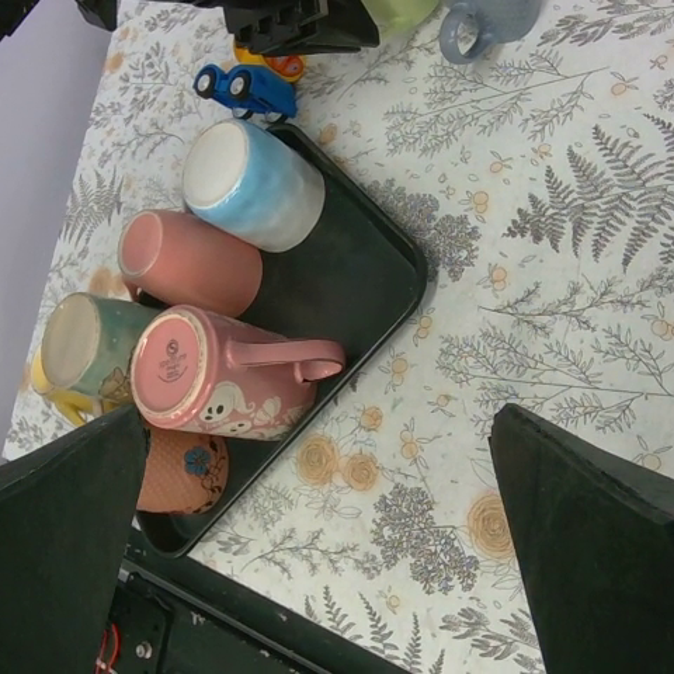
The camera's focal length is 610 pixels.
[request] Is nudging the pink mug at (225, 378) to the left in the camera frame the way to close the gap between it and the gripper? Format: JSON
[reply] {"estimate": "no"}
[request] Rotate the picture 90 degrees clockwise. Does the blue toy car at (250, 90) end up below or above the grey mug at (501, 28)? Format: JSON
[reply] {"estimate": "above"}
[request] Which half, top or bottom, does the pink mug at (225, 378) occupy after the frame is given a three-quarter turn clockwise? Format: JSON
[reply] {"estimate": "bottom"}
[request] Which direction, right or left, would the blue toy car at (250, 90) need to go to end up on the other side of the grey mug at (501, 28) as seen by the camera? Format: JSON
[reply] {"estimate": "right"}
